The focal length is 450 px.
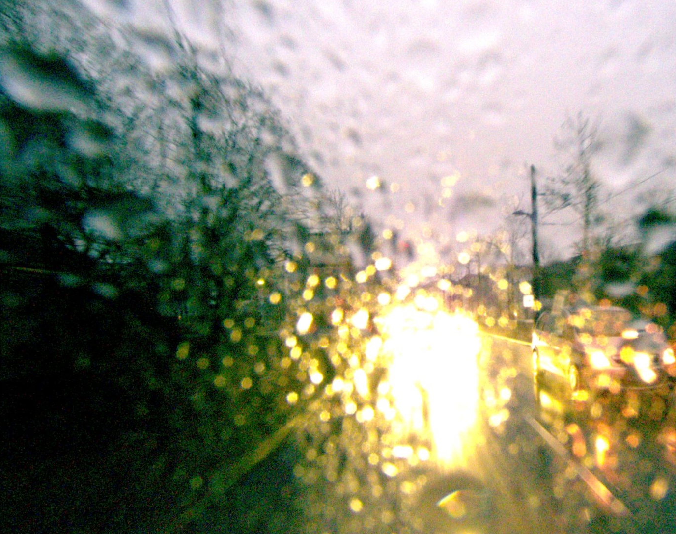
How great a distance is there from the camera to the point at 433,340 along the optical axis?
56.7ft

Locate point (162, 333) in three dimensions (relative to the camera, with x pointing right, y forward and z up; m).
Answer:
(-3.86, 11.15, -1.57)

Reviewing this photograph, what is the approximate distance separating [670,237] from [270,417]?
27.2 meters

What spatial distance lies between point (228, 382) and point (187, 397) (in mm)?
2028

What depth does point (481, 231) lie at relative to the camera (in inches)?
988

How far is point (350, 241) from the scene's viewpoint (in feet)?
67.9

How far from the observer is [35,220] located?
8062 mm

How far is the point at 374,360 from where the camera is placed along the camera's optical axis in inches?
637

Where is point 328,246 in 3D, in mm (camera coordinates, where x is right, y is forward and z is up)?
(-234, 20910, 910)

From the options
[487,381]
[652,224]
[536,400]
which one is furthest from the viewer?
[652,224]

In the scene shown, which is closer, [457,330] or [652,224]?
[652,224]

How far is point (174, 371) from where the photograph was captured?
9.03 m

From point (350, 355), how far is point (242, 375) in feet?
18.5

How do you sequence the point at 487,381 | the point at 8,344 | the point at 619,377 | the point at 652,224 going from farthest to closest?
the point at 652,224 → the point at 487,381 → the point at 619,377 → the point at 8,344

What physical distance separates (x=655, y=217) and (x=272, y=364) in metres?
25.7

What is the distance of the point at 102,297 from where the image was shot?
11.5 meters

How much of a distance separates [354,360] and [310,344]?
827 centimetres

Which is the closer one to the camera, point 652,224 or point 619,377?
point 619,377

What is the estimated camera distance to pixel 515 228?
26.0 metres

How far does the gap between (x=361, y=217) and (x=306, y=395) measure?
31123mm

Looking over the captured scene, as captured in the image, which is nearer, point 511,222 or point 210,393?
point 210,393

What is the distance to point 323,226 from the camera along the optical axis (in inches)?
1395

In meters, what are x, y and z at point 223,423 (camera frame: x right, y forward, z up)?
(-1.48, 6.23, -2.11)
